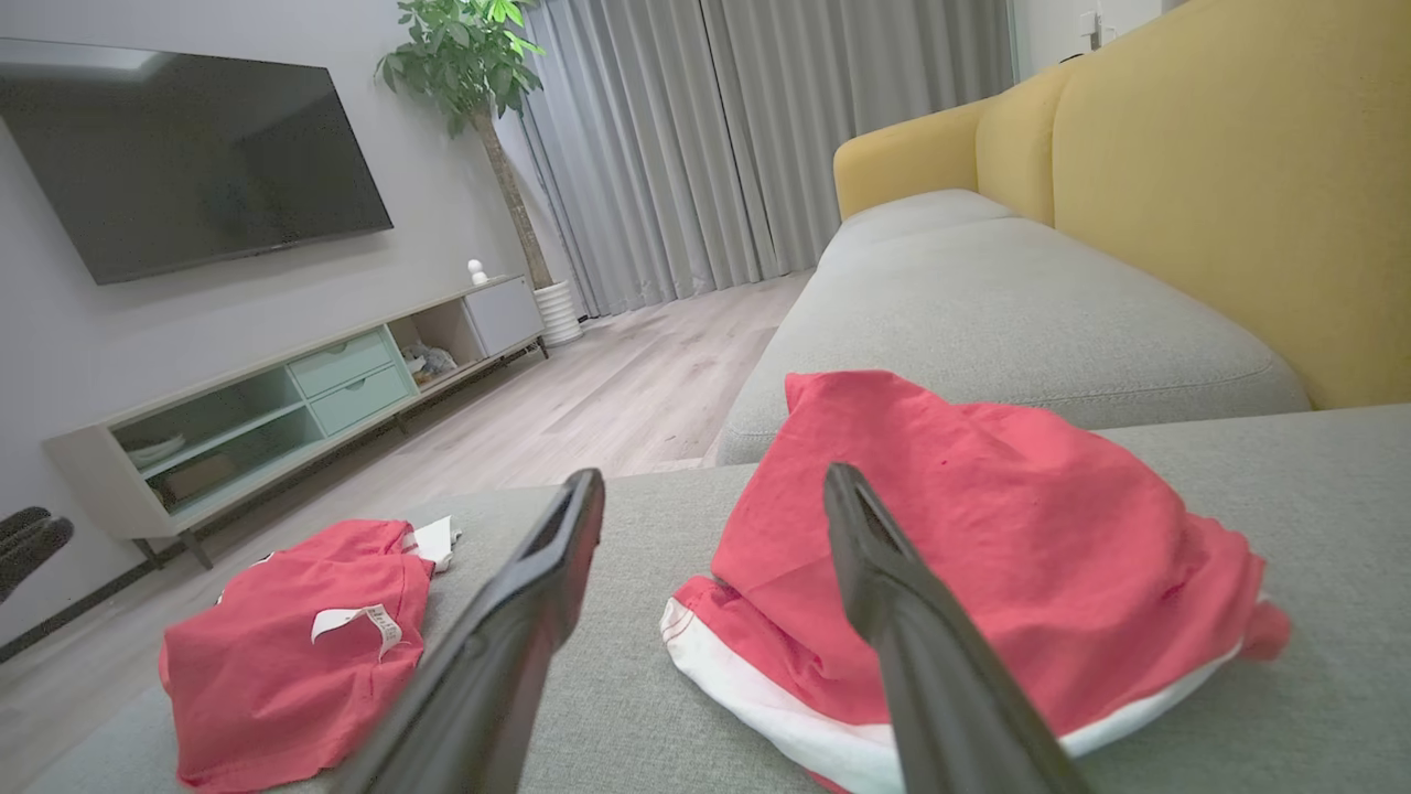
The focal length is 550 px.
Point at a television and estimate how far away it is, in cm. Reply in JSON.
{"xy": [193, 156], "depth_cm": 182.8}
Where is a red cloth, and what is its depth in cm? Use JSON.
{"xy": [281, 698], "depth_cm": 27.2}
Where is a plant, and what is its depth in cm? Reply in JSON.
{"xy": [458, 64], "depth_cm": 272.3}
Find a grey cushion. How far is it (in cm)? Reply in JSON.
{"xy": [1291, 726], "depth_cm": 16.0}
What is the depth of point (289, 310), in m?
2.169
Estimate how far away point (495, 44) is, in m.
2.745
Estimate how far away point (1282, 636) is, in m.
0.162
